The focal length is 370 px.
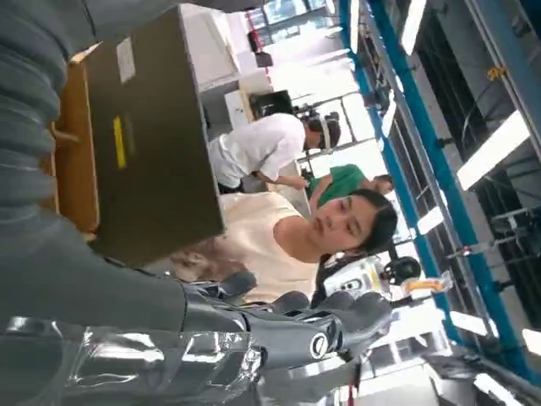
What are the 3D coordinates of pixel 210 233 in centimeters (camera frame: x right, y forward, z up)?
(-6.7, 41.8, -3.5)

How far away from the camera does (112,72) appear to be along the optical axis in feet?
1.825

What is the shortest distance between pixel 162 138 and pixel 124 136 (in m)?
0.072

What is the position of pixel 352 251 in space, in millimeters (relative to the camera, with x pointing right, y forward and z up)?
(225, 990, -134)

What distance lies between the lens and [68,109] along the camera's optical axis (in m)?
0.403

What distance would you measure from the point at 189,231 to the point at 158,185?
8.0 centimetres

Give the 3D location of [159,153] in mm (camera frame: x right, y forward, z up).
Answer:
(-141, 480, 63)

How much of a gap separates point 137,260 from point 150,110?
7.77 inches

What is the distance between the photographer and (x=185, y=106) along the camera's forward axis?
1.537ft

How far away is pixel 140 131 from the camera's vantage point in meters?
0.503

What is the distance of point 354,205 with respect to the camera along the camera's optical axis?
0.951 metres

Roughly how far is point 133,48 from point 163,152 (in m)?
0.182

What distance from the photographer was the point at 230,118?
9.841 ft

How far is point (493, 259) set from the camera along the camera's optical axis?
12.029 ft

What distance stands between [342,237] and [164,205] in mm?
601

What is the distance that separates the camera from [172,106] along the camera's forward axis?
1.575 feet

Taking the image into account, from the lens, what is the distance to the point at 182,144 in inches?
18.23
